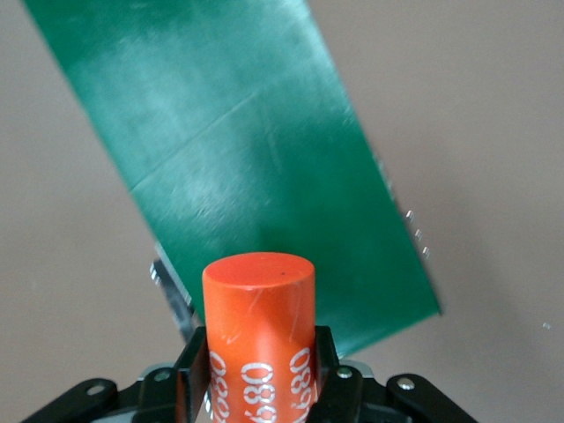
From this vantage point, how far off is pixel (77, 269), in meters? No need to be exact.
0.29 m.

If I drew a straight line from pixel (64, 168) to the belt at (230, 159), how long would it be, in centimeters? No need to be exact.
16 cm.

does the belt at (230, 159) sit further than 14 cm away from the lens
Yes.

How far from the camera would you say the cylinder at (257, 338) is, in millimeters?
119 mm.

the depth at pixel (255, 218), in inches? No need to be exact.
9 in.

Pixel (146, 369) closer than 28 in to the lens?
Yes.

